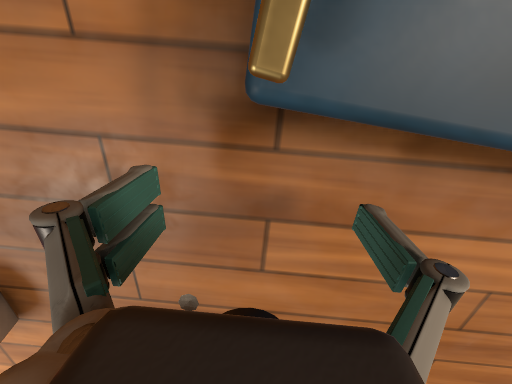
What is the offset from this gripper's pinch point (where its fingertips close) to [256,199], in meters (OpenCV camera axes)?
(-0.001, -0.004, 0.039)

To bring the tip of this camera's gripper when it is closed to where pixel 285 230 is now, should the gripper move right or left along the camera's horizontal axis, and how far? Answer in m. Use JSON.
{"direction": "right", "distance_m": 0.024}

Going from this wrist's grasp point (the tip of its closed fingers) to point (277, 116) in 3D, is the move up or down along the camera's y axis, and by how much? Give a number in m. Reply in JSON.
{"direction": "up", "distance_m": 0.060}

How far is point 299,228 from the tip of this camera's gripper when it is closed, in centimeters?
6.5

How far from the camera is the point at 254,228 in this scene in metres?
0.185

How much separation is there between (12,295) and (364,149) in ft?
1.305

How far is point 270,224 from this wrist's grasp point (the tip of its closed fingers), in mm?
54

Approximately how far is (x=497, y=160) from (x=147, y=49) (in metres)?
0.245

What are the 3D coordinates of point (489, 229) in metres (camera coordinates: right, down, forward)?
(0.191, 0.031, 0.173)

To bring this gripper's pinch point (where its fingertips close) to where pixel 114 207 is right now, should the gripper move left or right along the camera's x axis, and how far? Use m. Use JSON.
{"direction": "left", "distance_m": 0.061}

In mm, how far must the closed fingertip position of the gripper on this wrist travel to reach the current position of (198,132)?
69

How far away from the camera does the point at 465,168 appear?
152 mm

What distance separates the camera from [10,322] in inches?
9.73

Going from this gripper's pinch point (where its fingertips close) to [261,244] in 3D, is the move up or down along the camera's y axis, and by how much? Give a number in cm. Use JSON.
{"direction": "down", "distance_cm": 3.8}

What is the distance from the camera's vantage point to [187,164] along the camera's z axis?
16.1cm

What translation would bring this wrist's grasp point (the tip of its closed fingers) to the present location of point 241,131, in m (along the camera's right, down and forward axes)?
(-0.011, -0.052, 0.016)

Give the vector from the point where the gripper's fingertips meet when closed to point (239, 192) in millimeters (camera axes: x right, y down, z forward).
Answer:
(-15, -9, 37)

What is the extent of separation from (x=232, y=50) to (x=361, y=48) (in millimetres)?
77

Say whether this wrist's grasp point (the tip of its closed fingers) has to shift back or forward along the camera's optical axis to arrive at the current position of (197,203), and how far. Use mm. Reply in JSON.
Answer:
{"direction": "forward", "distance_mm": 44}

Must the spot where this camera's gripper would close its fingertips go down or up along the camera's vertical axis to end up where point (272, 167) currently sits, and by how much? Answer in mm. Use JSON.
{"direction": "up", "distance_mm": 28}
